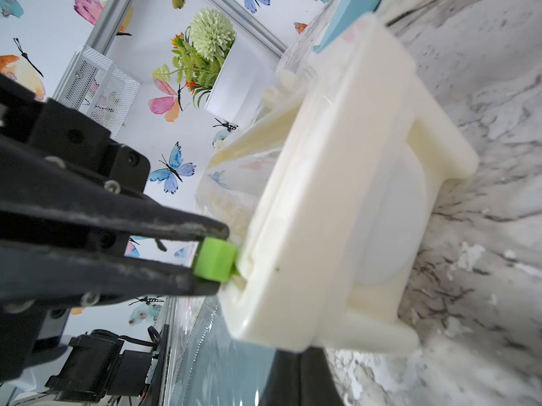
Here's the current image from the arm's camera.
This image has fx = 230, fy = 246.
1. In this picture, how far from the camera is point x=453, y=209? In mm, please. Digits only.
92
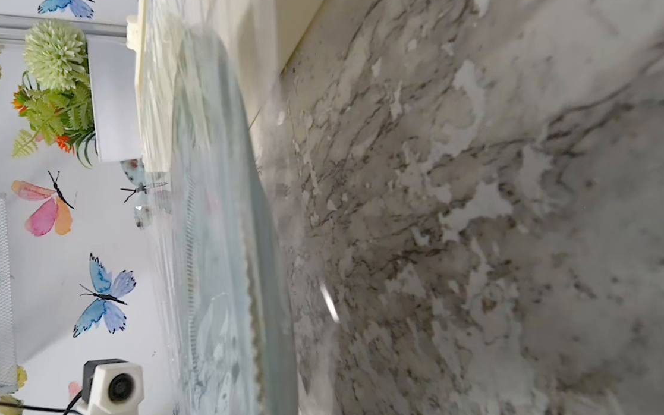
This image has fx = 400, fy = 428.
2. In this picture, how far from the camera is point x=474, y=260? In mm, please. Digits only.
134
